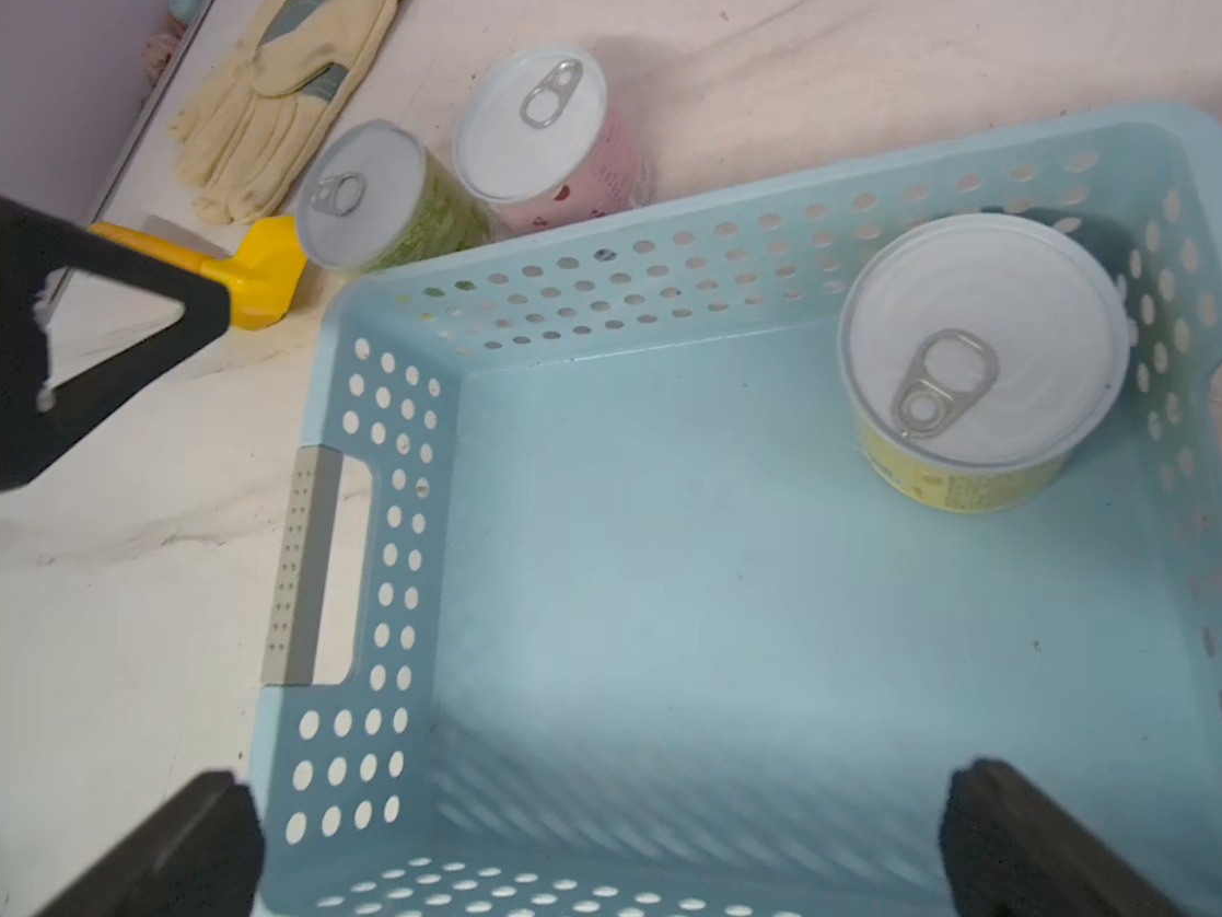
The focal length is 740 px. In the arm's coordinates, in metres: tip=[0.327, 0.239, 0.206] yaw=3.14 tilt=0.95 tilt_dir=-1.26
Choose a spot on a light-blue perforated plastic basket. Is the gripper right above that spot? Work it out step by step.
Light-blue perforated plastic basket: at (608, 790)
Spot straight below the gripper: (813, 766)
Gap right in the image ≈ -0.076 m
Gap up in the image ≈ -0.010 m
Image right, in the arm's axes = (cos(yaw), sin(yaw)) = (cos(3.14), sin(3.14)) = (-1.000, 0.002)
Image up, in the arm's axes = (-sin(yaw), cos(yaw)) = (-0.002, -1.000)
Move = gap right × image right + gap up × image up = -0.076 × (-1.000, 0.002) + (-0.010) × (-0.002, -1.000) = (0.076, 0.010) m
Goal = tip + move = (0.327, 0.239) + (0.076, 0.010) = (0.403, 0.249) m
Length of the move = √(0.076² + 0.010²) = 0.077 m
Lined up (within 0.02 m)? 0.077 ≥ 0.02, so no
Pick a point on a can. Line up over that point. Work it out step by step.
Can: at (980, 325)
Spot straight below the gripper: (813, 766)
Gap right in the image ≈ 0.070 m
Gap up in the image ≈ 0.111 m
Image right, in the arm's axes = (cos(yaw), sin(yaw)) = (cos(3.14), sin(3.14)) = (-1.000, 0.002)
Image up, in the arm's axes = (-sin(yaw), cos(yaw)) = (-0.002, -1.000)
Move = gap right × image right + gap up × image up = 0.070 × (-1.000, 0.002) + 0.111 × (-0.002, -1.000) = (-0.070, -0.111) m
Goal = tip + move = (0.327, 0.239) + (-0.070, -0.111) = (0.257, 0.128) m
Length of the move = √((-0.070)² + (-0.111)²) = 0.131 m
Lined up before moving (within 0.02 m)? 0.131 ≥ 0.02, so no
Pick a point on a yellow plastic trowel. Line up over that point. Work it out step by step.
Yellow plastic trowel: at (266, 266)
Spot straight below the gripper: (813, 766)
Gap right in the image ≈ -0.294 m
Gap up in the image ≈ 0.250 m
Image right, in the arm's axes = (cos(yaw), sin(yaw)) = (cos(3.14), sin(3.14)) = (-1.000, 0.002)
Image up, in the arm's axes = (-sin(yaw), cos(yaw)) = (-0.002, -1.000)
Move = gap right × image right + gap up × image up = -0.294 × (-1.000, 0.002) + 0.250 × (-0.002, -1.000) = (0.293, -0.251) m
Goal = tip + move = (0.327, 0.239) + (0.293, -0.251) = (0.620, -0.012) m
Length of the move = √(0.293² + (-0.251)²) = 0.386 m
Lined up before moving (within 0.02 m)? 0.386 ≥ 0.02, so no
